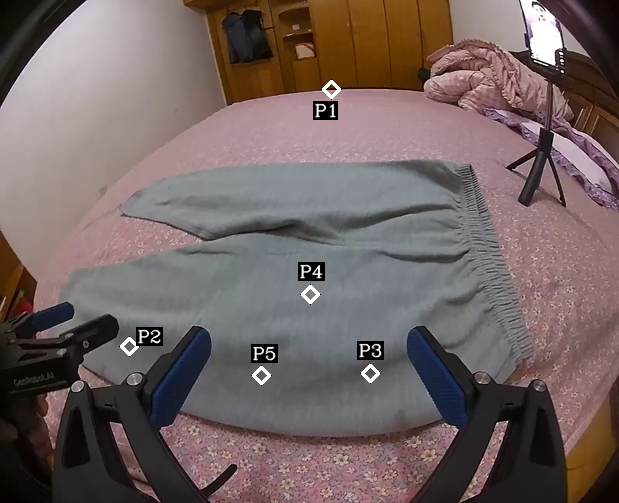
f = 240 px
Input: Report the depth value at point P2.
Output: about 0.180 m
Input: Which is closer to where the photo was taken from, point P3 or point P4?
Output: point P3
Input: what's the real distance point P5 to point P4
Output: about 0.077 m
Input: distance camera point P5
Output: about 0.159 m
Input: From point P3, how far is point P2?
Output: about 0.229 m
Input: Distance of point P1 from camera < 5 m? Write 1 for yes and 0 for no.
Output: 1
